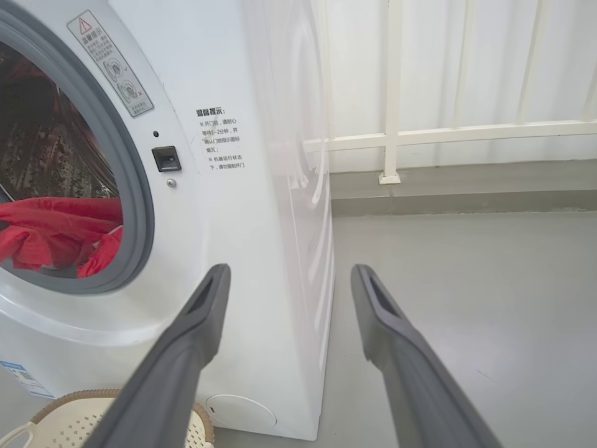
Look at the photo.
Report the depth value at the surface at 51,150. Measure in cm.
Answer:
62.3
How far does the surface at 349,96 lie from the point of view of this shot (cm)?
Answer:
118.6
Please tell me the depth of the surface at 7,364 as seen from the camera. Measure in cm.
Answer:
51.2
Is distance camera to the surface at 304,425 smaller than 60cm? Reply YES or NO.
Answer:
YES
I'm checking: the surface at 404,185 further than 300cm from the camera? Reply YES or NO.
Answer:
NO
